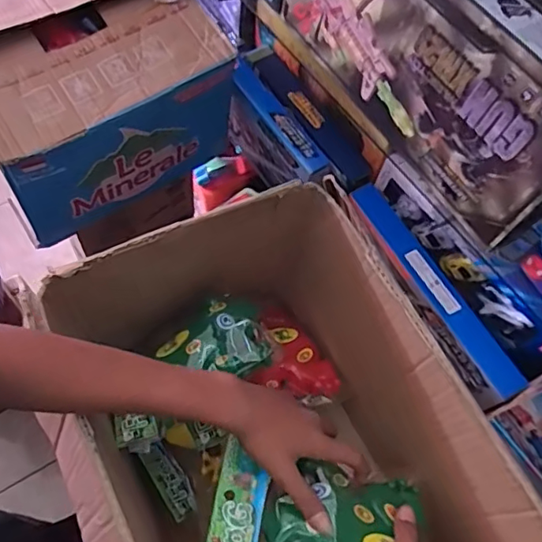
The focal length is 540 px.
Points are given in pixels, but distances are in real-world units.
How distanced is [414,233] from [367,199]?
0.285 ft

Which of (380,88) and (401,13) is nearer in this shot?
(401,13)

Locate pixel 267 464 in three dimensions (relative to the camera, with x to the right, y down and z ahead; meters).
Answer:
(-0.006, 0.168, 0.479)

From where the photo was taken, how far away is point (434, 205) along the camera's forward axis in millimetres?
809

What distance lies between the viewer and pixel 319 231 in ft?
1.95

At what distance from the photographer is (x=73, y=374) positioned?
39.0 cm

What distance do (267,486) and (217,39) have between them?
61.6 cm

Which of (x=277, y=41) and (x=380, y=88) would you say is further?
(x=277, y=41)

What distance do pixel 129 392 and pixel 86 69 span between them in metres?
0.53

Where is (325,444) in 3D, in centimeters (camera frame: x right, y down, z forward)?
(4.6, 16.0, 51.6)

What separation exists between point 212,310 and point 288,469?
207mm

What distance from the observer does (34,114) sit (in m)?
0.70

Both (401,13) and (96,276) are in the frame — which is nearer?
(96,276)

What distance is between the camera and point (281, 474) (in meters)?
0.48

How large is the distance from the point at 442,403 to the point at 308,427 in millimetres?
121

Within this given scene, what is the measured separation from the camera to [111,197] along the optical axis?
0.89 m

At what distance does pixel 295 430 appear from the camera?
0.50 m

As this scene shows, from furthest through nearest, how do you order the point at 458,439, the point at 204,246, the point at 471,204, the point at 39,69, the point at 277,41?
the point at 277,41
the point at 39,69
the point at 471,204
the point at 204,246
the point at 458,439

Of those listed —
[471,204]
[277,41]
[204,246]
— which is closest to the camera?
[204,246]

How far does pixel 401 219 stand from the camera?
879mm

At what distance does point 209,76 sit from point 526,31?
1.393 feet

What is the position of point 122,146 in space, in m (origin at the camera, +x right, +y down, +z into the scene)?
(-0.226, -0.187, 0.790)

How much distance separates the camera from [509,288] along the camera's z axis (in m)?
0.78
